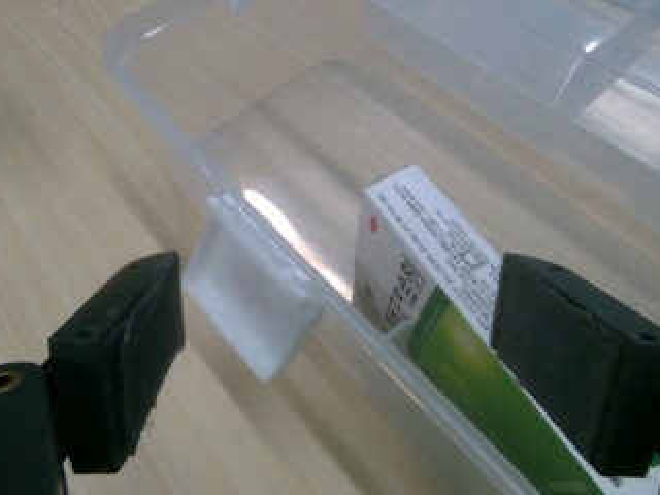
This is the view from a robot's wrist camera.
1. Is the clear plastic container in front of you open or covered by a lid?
The clear plastic container is open at the top.
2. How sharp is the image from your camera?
The image is somewhat soft and grainy, though the main objects are still easy to make out.
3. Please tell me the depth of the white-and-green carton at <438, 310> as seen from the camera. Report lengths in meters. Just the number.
0.179
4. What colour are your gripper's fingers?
Black
